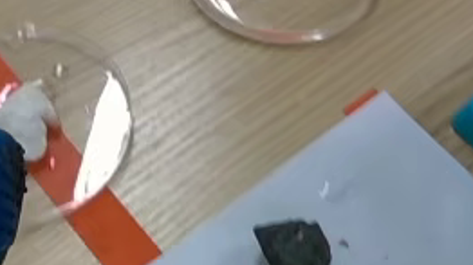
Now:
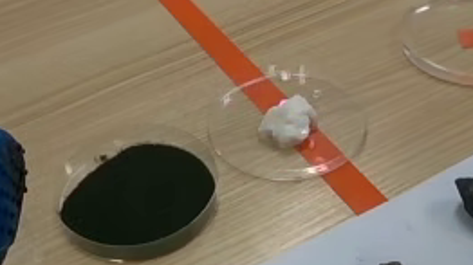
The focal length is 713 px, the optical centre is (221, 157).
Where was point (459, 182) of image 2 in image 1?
[259, 232]
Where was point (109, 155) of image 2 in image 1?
out of view
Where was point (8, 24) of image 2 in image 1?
out of view
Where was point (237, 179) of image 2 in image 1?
out of view
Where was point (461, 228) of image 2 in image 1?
out of view
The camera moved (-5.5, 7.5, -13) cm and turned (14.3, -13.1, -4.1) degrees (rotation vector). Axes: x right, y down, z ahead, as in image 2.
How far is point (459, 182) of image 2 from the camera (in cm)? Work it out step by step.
In image 1: (259, 232)
Lens distortion: small
Corrected for the turn = (259, 232) rotated by (-14.3, 13.1, 4.1) degrees = (423, 438)
Shift in y = 438 − 182 = 256 px
Pixels from centre = 438 − 157 = 281 px
Depth = (focal length × move down − pixels from centre × move ahead) / shift = (713 × 7.5 − 281 × (-13)) / 256 = (5347.5 − (-3653)) / 256 = 9000.5 / 256 = 35.2 cm
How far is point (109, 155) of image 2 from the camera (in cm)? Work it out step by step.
In image 1: out of view, so can't triangulate
Depth ≈ 40.9 cm
